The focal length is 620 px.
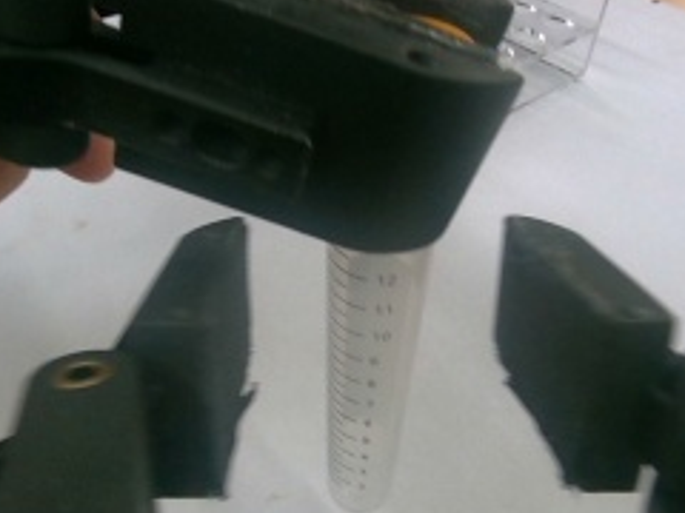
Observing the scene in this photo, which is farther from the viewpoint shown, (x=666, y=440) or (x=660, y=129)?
(x=660, y=129)

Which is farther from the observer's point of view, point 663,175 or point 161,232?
point 663,175

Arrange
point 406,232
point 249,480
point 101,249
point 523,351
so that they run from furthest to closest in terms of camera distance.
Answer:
point 101,249, point 249,480, point 523,351, point 406,232

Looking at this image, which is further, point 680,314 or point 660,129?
point 660,129

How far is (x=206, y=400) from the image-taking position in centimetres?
8.4

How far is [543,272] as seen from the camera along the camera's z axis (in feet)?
0.327

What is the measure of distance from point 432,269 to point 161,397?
6.84 inches

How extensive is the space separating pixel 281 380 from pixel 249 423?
0.061 ft

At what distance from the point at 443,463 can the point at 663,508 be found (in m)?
0.110

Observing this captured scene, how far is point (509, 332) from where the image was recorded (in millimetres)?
112

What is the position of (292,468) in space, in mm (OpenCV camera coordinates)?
(-15, 64, 186)

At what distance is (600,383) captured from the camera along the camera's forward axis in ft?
0.283

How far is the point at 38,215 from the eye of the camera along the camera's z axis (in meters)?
0.267

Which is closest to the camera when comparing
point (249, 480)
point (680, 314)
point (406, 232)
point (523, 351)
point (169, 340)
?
point (406, 232)

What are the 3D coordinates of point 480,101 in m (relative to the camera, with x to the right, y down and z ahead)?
(0.012, -0.013, 0.054)

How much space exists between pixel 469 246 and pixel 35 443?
0.684ft

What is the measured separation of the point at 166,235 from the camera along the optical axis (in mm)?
259

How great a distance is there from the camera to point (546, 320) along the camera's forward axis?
99mm

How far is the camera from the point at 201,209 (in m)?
0.271

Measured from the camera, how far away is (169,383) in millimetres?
82

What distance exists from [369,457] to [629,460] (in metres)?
0.042

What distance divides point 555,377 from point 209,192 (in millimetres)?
64

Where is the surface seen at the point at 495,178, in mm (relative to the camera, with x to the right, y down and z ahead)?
(69, -35, 284)
